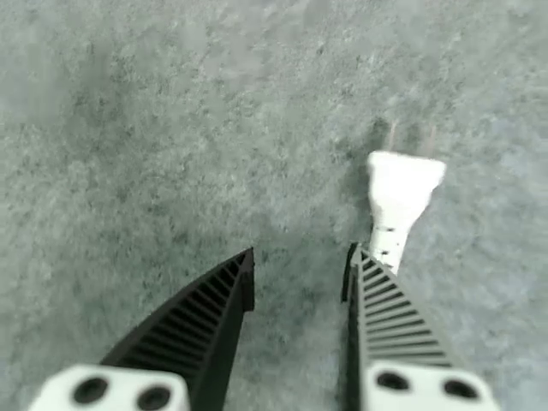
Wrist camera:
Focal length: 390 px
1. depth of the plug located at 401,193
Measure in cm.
11.9 centimeters, roughly.
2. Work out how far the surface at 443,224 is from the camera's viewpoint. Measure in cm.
Depth: 12.4 centimeters.
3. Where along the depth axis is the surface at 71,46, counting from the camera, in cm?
It's 16.8 centimeters away.
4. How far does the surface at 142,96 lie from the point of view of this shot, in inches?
It's about 6.1 inches away.
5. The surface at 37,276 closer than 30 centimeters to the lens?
yes
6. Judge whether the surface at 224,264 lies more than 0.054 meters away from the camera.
yes
